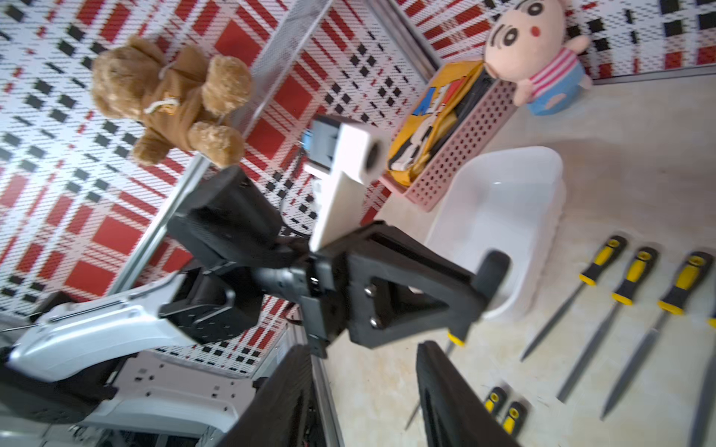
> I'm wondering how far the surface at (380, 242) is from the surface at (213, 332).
approximately 184 millimetres
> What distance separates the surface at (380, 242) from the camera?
approximately 181 millimetres
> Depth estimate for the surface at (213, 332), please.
approximately 237 millimetres
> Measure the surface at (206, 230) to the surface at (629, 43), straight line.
approximately 612 millimetres
